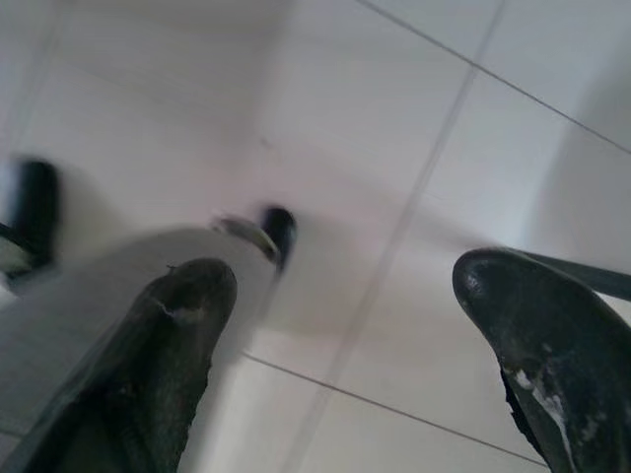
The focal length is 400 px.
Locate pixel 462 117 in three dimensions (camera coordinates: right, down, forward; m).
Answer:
(0.230, -0.180, 0.635)

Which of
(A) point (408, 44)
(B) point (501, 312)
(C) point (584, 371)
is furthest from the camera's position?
(A) point (408, 44)

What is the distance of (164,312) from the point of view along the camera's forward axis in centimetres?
7.1

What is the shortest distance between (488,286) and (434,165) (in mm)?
579

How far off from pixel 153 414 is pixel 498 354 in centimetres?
6.9

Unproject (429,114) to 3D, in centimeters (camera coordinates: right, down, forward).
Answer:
(17.6, -18.3, 62.9)

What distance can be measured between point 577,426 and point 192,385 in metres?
0.068

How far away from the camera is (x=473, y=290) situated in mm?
94

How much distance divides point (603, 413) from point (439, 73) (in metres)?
0.643

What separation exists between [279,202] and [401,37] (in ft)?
1.024

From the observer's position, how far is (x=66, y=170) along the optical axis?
598mm

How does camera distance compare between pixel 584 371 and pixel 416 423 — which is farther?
pixel 416 423

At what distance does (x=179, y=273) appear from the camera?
8.7 cm

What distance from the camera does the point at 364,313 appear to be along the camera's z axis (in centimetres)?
64.8

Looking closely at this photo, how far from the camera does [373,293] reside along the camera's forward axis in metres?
0.645

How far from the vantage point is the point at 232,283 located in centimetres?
10.5

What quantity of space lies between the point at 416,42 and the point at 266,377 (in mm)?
576

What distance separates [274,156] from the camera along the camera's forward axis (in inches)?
24.32

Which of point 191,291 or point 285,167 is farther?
point 285,167

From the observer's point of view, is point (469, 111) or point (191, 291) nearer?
point (191, 291)

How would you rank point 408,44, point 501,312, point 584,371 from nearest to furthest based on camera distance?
1. point 584,371
2. point 501,312
3. point 408,44

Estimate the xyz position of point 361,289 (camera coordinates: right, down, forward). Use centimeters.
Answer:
(7.1, 9.1, 64.2)

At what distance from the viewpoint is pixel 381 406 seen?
693 millimetres
